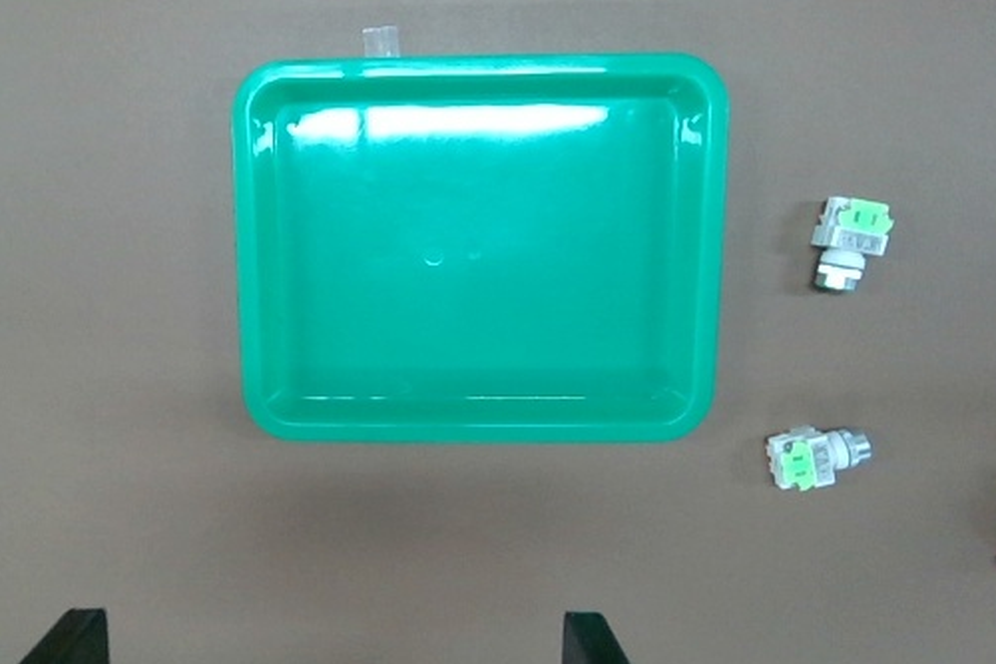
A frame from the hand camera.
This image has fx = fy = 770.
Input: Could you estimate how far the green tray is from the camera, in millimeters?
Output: 556 millimeters or so.
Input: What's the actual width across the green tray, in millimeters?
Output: My estimate is 331 millimeters.
